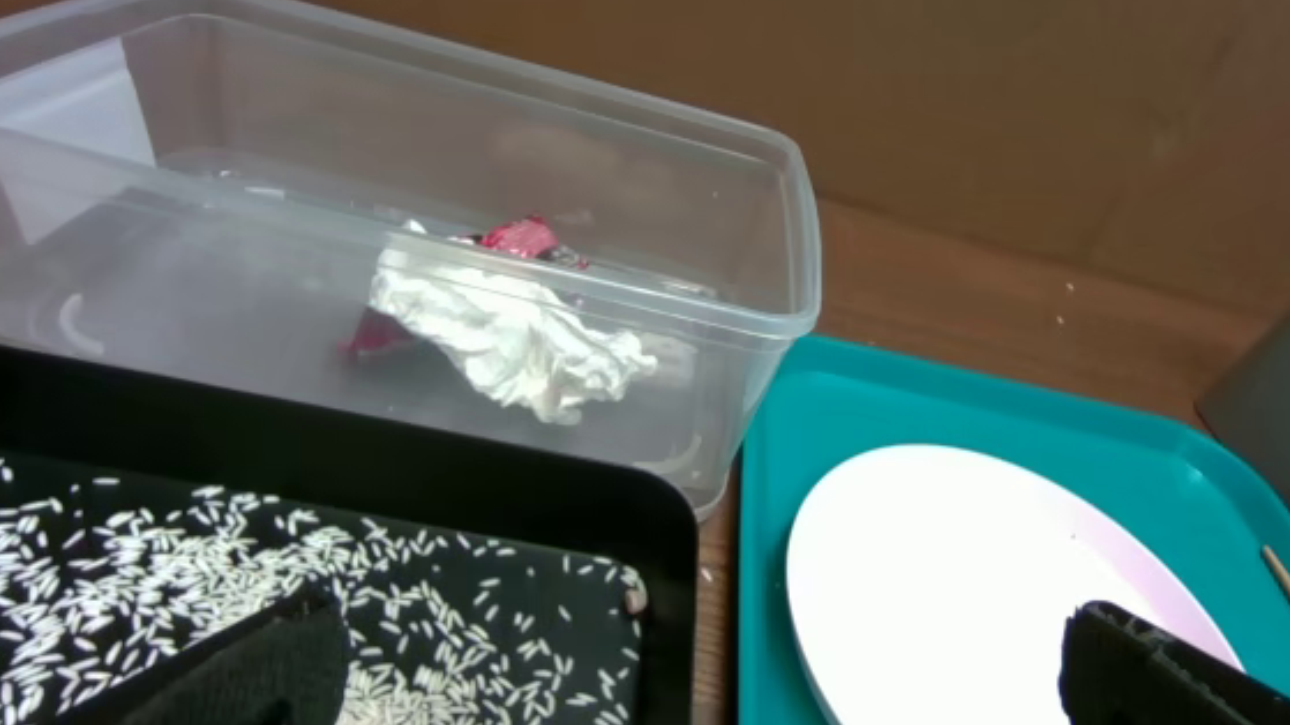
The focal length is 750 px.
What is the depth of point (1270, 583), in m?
0.37
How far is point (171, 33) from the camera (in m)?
0.35
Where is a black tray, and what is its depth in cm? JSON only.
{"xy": [63, 409], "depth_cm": 24.7}
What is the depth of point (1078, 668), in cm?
9.2
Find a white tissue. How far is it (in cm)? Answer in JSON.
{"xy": [534, 361], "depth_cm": 27.4}
